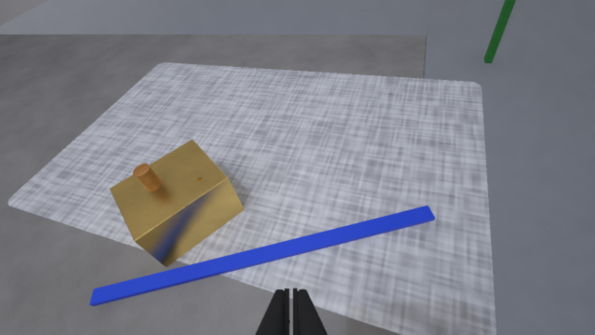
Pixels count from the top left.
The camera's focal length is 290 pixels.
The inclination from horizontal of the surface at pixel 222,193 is 90 deg.
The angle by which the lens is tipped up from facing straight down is 41 deg.
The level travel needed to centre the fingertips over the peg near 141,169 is 6 inches.
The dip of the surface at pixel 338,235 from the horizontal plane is 1 deg.
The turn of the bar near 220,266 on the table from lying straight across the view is 11 deg.
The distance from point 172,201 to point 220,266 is 2 inches.
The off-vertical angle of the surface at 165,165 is 90 deg.
